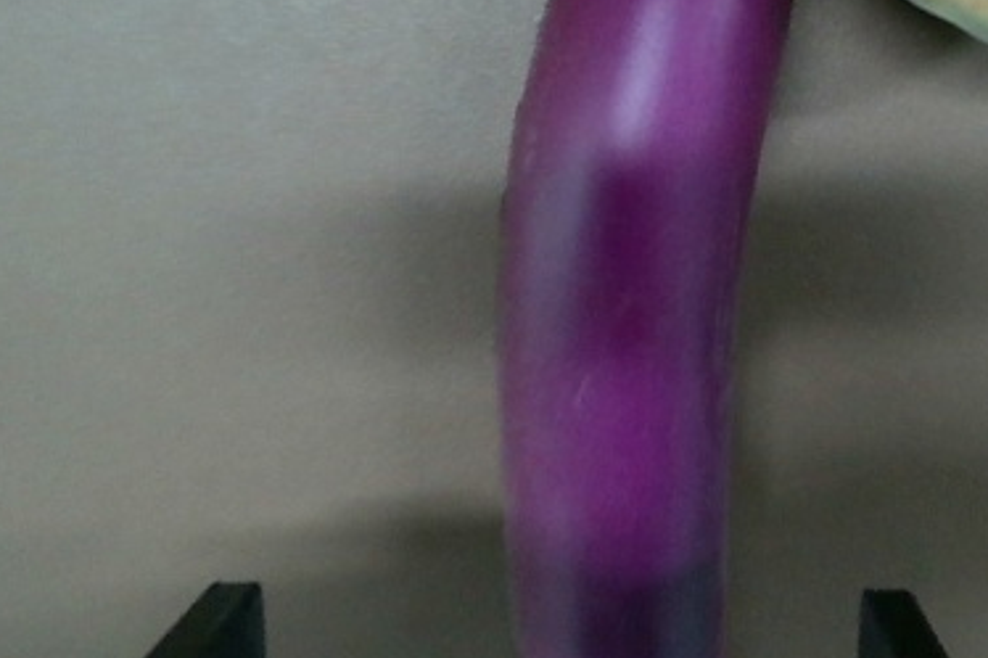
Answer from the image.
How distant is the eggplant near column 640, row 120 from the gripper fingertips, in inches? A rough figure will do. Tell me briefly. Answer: The distance from the fingertips to the eggplant near column 640, row 120 is 3 inches.
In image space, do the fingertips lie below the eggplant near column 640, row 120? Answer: Yes.
